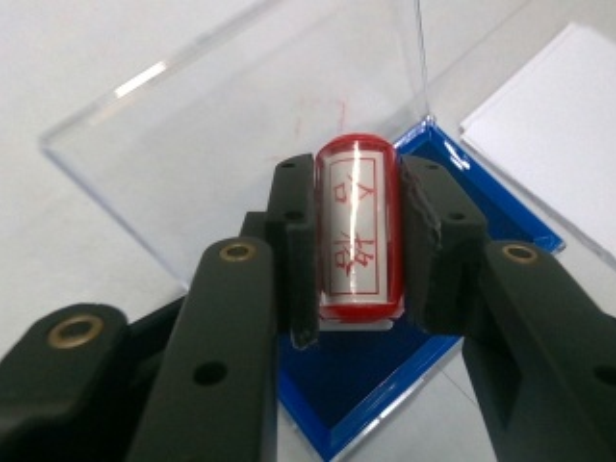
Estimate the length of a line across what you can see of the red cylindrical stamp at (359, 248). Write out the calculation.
Actual size ≈ 4.8 cm
Endpoints: (356, 135), (362, 321)
Size in the image = √((362 − 356)² + (321 − 135)²) = 186 px
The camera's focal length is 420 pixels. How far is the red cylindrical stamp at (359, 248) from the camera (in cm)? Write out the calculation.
Depth = focal length × actual size / size in the image = 420 × 4.8 / 186 = 10.8 cm
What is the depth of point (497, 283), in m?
0.073
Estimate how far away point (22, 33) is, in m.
0.249
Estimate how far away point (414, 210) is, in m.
0.099
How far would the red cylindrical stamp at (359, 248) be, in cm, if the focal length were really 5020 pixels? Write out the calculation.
Depth = focal length × actual size / size in the image = 5020 × 4.8 / 186 = 129.5 cm
